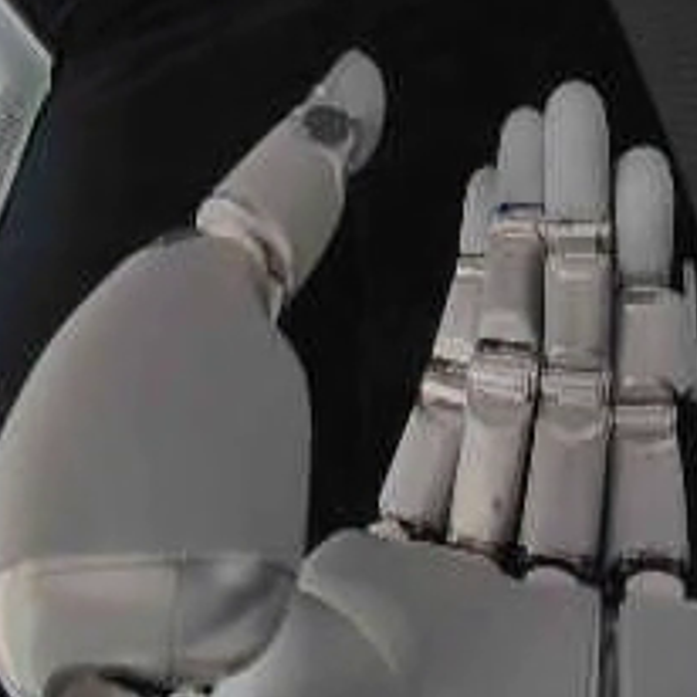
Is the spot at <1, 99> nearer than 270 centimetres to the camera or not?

Yep.

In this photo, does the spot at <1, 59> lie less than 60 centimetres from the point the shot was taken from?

Nope.

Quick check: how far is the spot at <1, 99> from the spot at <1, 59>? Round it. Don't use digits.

Fourteen centimetres.

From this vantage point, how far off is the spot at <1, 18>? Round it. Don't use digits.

One hundred twenty-eight centimetres.

